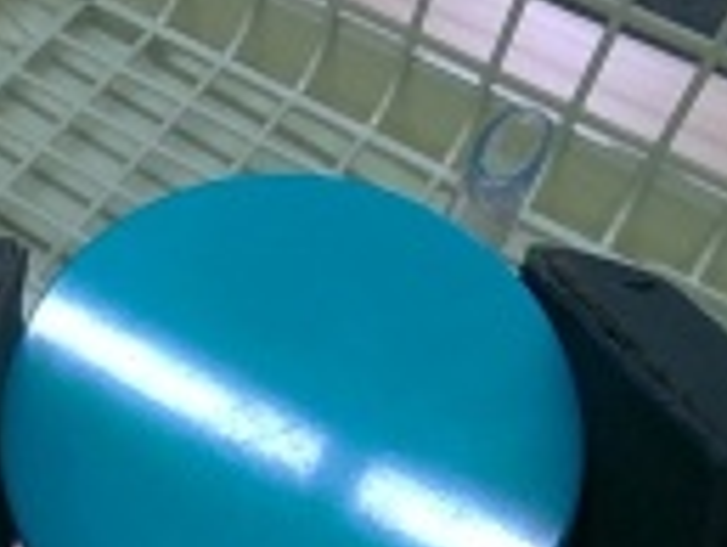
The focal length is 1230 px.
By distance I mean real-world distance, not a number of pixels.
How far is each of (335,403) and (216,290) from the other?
1.2cm

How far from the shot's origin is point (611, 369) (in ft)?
0.285

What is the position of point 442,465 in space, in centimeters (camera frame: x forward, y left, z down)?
(8.1, -0.5, 1.2)

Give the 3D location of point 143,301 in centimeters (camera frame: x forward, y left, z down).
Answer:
(8.5, 1.6, 0.2)

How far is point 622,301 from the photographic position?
0.094 metres

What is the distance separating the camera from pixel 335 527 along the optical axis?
3.06 inches

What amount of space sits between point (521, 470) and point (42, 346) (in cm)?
3.3

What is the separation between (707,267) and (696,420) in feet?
1.183

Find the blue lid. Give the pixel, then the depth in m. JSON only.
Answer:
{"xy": [290, 437], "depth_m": 0.080}

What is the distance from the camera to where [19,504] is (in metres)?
0.077

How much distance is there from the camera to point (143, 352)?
8.3cm

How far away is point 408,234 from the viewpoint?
0.295 feet

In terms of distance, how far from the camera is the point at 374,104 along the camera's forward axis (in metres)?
0.446

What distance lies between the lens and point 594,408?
3.51 inches
